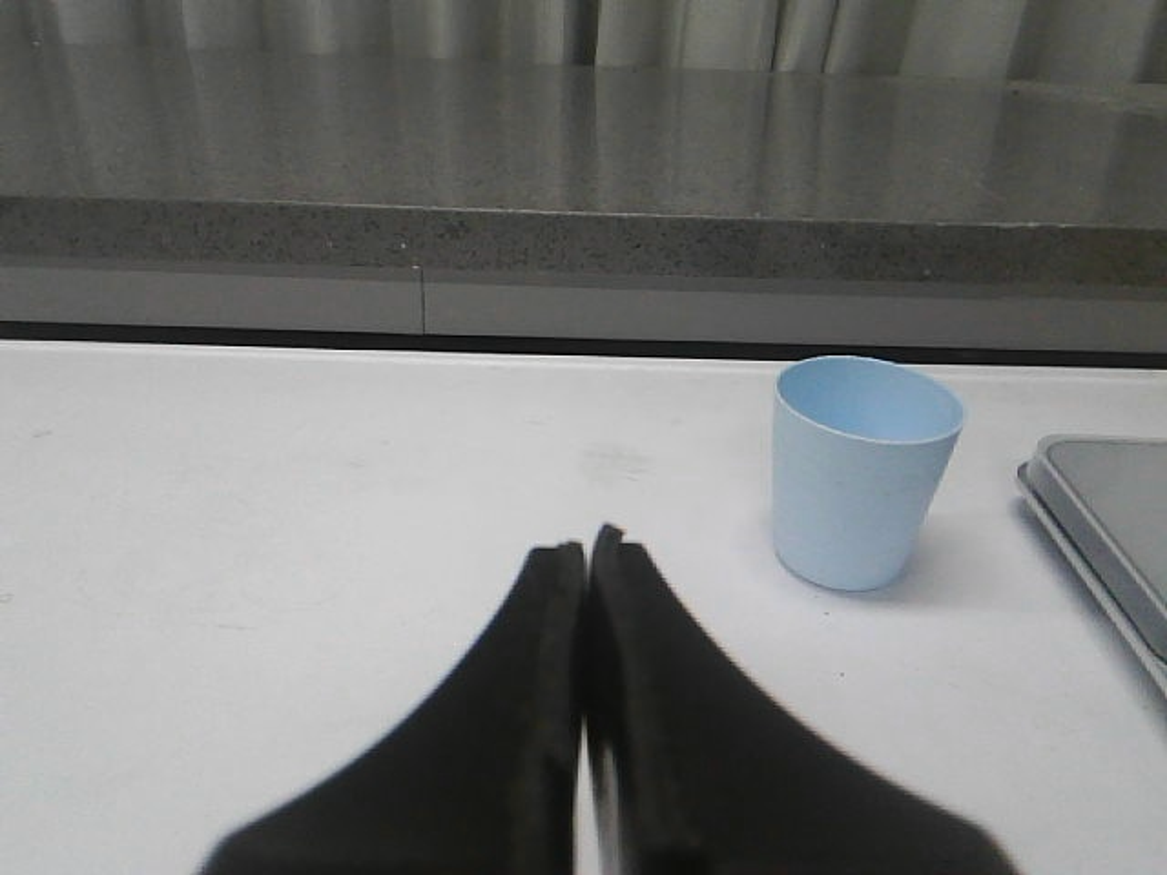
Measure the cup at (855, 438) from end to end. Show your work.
True size ≈ 10.3 cm
Edge pixels: (800, 576), (886, 362)
Apparent size = √((886 − 800)² + (576 − 362)²) = 231 px
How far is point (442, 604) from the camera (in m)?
0.37
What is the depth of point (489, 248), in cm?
55.1
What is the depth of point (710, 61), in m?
1.10
